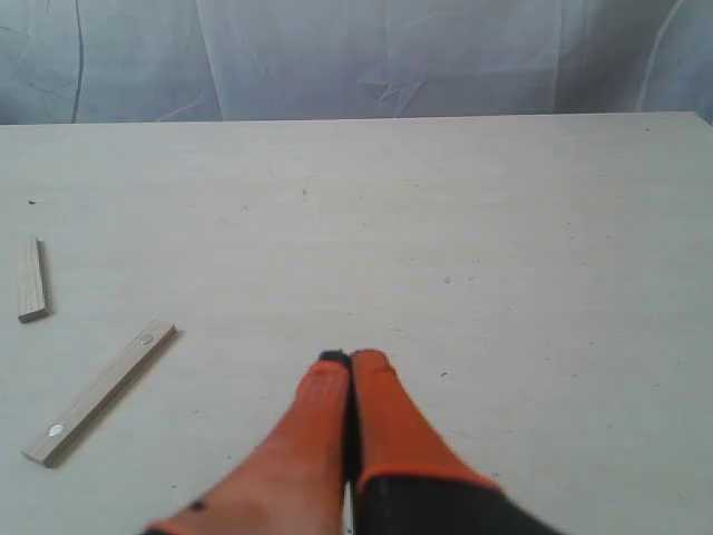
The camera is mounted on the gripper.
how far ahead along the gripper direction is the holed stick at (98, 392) ~185 millimetres
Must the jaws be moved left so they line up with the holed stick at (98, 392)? Yes
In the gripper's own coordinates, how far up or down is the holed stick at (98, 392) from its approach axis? Down 130 millimetres
